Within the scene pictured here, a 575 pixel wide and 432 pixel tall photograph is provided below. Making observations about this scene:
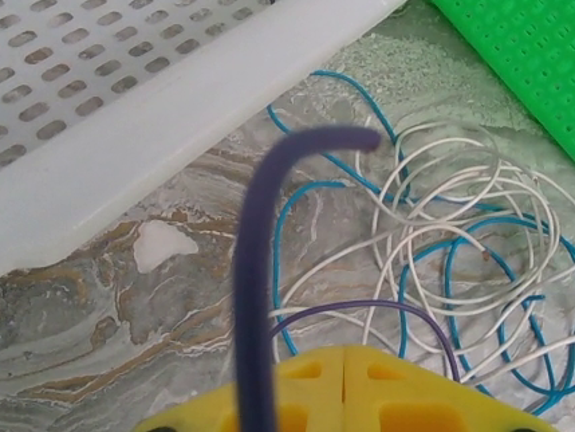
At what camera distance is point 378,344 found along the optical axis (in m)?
0.195

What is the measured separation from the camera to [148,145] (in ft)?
0.295

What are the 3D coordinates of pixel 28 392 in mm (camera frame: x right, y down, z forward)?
(-77, 52, 168)

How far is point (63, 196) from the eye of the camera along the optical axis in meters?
0.084

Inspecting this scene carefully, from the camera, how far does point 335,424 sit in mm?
66

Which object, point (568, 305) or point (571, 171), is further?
point (571, 171)

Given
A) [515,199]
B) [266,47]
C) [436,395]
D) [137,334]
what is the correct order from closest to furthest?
[436,395] → [266,47] → [137,334] → [515,199]

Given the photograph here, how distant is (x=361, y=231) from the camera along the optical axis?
0.211 meters

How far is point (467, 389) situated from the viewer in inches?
2.87

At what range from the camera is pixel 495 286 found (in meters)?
0.215

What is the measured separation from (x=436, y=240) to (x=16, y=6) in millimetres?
192

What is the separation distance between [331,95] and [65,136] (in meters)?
0.160

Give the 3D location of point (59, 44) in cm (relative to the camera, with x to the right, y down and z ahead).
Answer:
(-8.8, -6.6, 20.6)

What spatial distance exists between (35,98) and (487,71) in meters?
0.207

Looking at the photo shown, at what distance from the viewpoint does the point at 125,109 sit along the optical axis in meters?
0.092

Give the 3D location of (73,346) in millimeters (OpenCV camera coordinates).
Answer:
(-67, 41, 175)

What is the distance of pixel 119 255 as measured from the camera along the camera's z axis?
0.188 m

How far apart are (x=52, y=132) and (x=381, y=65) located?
5.72 inches

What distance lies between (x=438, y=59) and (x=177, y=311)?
174 mm

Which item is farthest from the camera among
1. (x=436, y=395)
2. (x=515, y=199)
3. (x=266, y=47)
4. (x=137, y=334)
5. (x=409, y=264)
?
(x=515, y=199)

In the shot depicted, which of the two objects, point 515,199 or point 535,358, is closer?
point 535,358

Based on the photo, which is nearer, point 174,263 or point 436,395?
point 436,395

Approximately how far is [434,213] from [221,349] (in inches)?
4.08
